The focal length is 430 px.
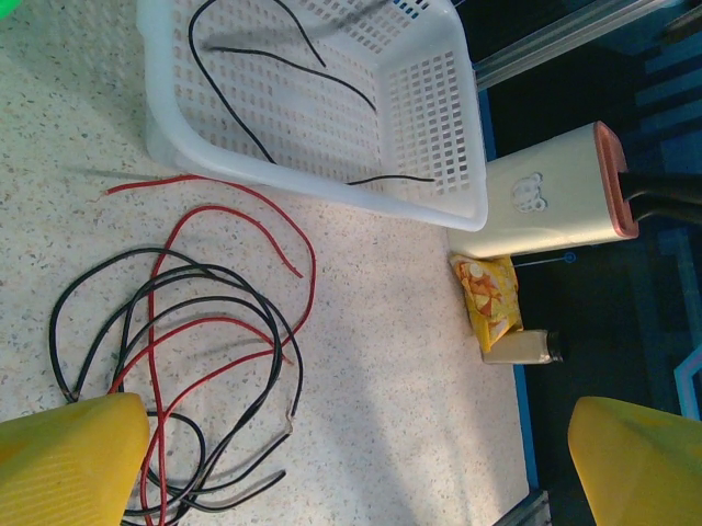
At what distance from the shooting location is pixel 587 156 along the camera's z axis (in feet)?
1.504

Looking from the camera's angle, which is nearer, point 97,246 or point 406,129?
point 97,246

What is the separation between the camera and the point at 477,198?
441 mm

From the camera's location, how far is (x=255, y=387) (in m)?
0.333

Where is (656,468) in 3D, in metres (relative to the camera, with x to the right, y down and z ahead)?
(0.049, 0.033, 0.068)

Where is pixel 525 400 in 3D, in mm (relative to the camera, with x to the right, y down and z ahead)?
(286, 226, 695)

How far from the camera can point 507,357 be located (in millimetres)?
570

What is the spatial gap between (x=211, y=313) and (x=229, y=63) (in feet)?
0.691

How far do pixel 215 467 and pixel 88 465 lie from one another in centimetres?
25.4

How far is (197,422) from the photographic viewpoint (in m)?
0.295

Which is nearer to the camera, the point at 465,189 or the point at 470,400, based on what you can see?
the point at 465,189

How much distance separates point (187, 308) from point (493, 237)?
38.6 centimetres

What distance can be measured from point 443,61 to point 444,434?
1.413ft

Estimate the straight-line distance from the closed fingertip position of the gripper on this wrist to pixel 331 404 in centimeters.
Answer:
30.8

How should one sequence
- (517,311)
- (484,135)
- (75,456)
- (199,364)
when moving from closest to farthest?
1. (75,456)
2. (199,364)
3. (517,311)
4. (484,135)

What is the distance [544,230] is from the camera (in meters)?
0.495

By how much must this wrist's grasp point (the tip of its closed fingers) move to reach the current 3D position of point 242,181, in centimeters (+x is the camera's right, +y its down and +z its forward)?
(-6.2, -8.0, 14.8)

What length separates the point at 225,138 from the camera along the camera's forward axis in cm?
34.4

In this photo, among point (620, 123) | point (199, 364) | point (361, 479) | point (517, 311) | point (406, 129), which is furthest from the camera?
point (620, 123)

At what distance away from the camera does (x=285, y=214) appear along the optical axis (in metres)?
0.379

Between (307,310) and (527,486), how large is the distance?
0.492 m

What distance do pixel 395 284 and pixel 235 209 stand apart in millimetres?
210

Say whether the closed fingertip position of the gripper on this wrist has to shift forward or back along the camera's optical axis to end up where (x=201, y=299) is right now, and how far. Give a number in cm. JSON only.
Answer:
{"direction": "forward", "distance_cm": 20.5}

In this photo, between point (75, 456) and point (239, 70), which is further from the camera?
point (239, 70)

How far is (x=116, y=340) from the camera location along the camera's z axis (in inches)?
10.52

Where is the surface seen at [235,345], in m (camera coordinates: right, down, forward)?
(-0.088, 0.064, 0.326)

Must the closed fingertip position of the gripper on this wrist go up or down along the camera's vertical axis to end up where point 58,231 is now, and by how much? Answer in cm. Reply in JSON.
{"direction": "up", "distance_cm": 5.3}
